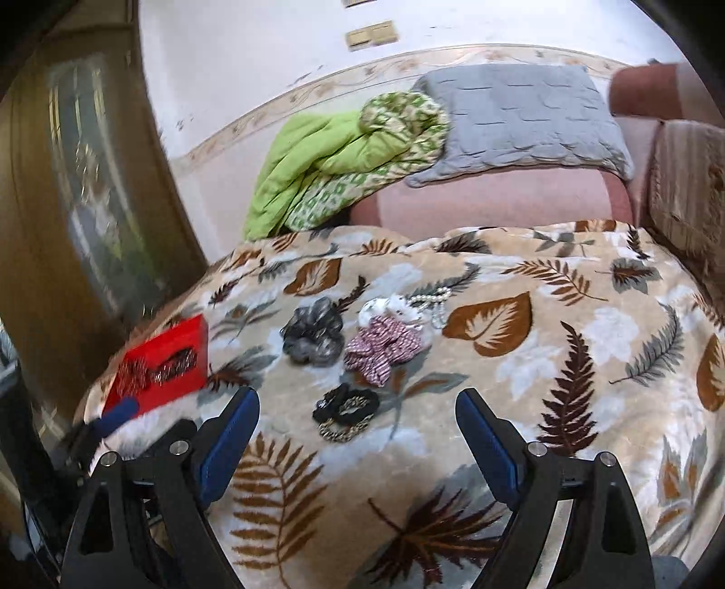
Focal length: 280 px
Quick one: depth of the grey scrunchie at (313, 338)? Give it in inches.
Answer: Somewhere near 15.3 inches.
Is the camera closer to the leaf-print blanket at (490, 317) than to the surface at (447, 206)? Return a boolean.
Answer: true
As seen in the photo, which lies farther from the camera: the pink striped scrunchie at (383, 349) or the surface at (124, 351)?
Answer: The surface at (124, 351), it's more distant.
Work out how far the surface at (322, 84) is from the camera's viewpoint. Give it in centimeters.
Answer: Around 72.9 centimeters.
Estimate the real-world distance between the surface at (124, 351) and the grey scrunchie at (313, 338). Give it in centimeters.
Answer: About 62.4 centimeters.
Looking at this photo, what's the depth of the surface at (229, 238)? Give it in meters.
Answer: Depth: 1.240 meters.
